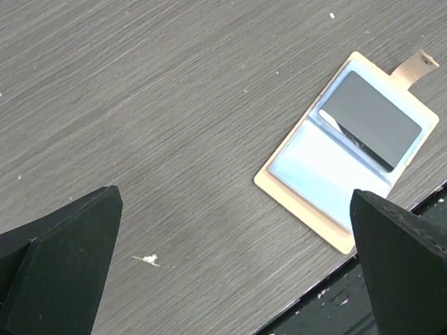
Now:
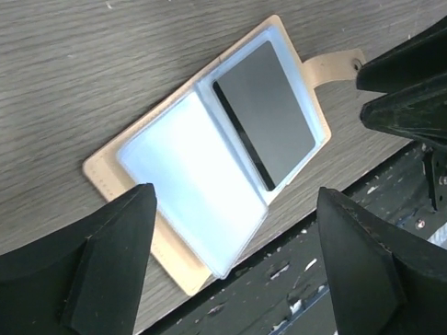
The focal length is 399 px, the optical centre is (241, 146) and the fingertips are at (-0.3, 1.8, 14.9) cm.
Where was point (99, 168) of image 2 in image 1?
[263, 180]
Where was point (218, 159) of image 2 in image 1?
[339, 159]
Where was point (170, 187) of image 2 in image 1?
[308, 182]
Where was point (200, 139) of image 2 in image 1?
[321, 149]
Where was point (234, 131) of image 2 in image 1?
[346, 137]
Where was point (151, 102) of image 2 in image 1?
[284, 135]
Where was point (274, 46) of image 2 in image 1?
[358, 72]
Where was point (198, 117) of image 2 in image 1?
[316, 135]
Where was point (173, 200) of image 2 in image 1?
[314, 191]
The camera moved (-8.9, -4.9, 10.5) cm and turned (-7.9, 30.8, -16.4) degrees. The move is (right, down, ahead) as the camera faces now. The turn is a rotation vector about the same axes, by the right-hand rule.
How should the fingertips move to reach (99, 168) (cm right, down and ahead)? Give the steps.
Same point in image 1: (263, 180)
Lens distortion: small
With the camera's turn undone = (263, 180) rotated by (7.9, -30.8, 16.4) degrees = (31, 97)
Parallax in y = 97 - 168 = -71 px
Pixels from centre = 97 - 146 = -49 px
Depth = (focal length · move down - pixels from centre · move ahead) / parallax = (399 · (-4.9) - (-49) · 10.5) / (-71) = (-1955.1 - (-514.5)) / (-71) = -1440.6 / (-71) = 20.3 cm
Right of the camera = (x - centre x) · depth / focal length = (99 - 241) · 20.3 / 399 = -7.2 cm
Down from the camera = (y - centre y) · depth / focal length = (168 - 146) · 20.3 / 399 = 1.1 cm
Offset = (right, down, depth) - fingertips = (-7.2, 1.1, 20.3) - (-0.3, 1.8, 14.9) = (-6.9, -0.7, 5.4) cm
Is that point where the fingertips would close? no
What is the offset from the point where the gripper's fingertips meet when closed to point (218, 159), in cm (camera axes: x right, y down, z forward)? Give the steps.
Same point in image 1: (339, 159)
Lens distortion: small
With the camera's turn undone = (339, 159) rotated by (7.9, -30.8, 16.4) degrees = (122, 99)
Parallax in x = 122 - 218 = -96 px
Pixels from centre = 122 - 241 = -119 px
Depth = (focal length · move right - pixels from centre · move ahead) / parallax = (399 · (-8.9) - (-119) · 10.5) / (-96) = (-3551.1 - (-1249.5)) / (-96) = -2301.6 / (-96) = 24.0 cm
Right of the camera = (x - centre x) · depth / focal length = (218 - 241) · 24.0 / 399 = -1.4 cm
Down from the camera = (y - centre y) · depth / focal length = (159 - 146) · 24.0 / 399 = 0.8 cm
Offset = (right, down, depth) - fingertips = (-1.4, 0.8, 24.0) - (-0.3, 1.8, 14.9) = (-1.1, -1.0, 9.1) cm
Is that point where the fingertips would close? no
